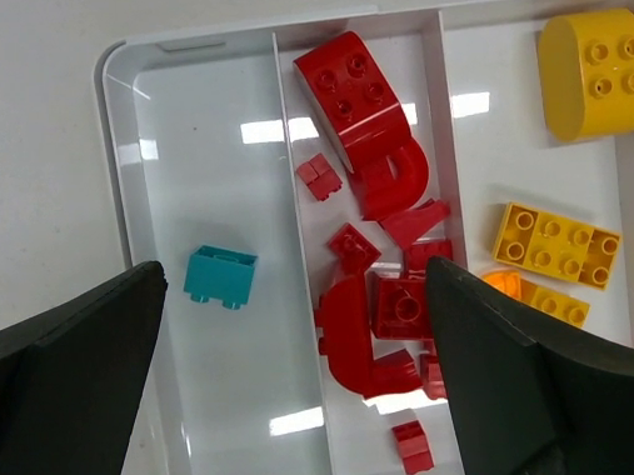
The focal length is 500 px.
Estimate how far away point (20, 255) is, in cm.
27.0
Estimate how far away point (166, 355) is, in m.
0.269
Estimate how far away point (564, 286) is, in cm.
27.4
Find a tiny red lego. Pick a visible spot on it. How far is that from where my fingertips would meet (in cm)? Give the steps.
Where the fingertips would meet: pixel (294, 270), depth ~ 14.9 cm
Tiny red lego: pixel (315, 171), depth ~ 25.4 cm
Ahead = object depth - fingertip depth = 25.4 - 14.9 = 10.5 cm
Right of the fingertips ~ 0.7 cm
Down from the fingertips ~ -3.7 cm
Total distance = sqrt(ahead**2 + right**2 + down**2) = sqrt(10.5**2 + 0.7**2 + (-3.7)**2) = 11.2 cm
